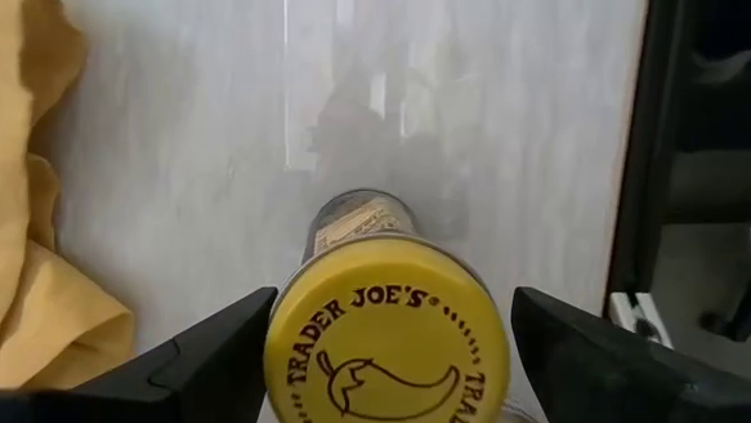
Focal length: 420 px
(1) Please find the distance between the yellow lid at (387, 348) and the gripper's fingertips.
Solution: Around 0.033 meters.
